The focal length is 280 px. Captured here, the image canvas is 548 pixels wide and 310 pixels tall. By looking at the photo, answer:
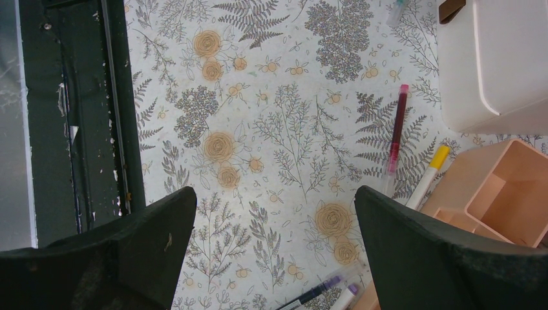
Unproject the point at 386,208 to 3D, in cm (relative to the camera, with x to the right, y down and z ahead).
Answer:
(4.3, 2.0, 10.9)

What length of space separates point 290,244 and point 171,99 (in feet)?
0.813

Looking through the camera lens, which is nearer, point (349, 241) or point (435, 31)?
point (349, 241)

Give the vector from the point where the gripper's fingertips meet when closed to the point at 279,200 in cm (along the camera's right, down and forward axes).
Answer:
(0.4, 3.5, 20.0)

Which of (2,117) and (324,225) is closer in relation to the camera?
(324,225)

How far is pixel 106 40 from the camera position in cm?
40.2

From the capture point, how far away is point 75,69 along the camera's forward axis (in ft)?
1.303

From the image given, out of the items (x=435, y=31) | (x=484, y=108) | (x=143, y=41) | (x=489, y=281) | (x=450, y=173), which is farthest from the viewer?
(x=143, y=41)

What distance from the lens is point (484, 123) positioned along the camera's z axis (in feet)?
0.933

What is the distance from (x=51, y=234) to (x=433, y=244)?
456 mm

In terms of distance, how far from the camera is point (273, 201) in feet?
1.149

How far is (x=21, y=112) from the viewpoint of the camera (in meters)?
0.395

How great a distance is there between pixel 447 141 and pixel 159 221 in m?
0.349

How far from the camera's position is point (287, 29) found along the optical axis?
1.238 feet

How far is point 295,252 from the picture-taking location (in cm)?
34.0

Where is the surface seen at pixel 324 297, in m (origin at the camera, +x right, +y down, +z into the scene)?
(0.057, 0.165, 0.330)

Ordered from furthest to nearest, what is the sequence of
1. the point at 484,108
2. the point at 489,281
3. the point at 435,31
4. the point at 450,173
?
the point at 435,31, the point at 450,173, the point at 484,108, the point at 489,281

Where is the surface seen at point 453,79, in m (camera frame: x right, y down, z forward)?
(0.200, -0.089, 0.313)

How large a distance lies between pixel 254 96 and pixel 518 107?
27.4 cm

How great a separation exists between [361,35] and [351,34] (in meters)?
0.013

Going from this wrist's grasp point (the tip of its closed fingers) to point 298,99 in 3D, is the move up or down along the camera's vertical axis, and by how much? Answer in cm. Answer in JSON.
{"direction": "up", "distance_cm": 9.5}

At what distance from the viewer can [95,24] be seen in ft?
1.328

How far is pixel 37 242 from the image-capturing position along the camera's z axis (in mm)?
368

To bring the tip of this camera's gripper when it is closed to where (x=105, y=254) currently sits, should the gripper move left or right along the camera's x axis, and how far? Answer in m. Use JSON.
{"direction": "left", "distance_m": 0.043}

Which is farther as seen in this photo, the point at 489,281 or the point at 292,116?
the point at 292,116

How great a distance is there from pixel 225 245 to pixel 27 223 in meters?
0.274

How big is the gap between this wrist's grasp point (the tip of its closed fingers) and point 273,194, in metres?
0.204
